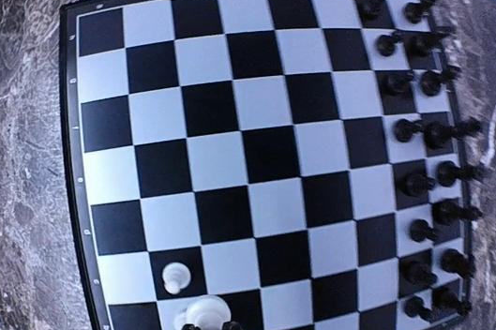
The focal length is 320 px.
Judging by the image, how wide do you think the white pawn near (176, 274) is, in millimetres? About 16 mm
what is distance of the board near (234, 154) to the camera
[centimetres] About 19 cm
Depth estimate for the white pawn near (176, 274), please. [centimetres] About 18 cm
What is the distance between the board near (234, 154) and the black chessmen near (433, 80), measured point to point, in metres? About 0.15 m
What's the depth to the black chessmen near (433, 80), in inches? About 7 in
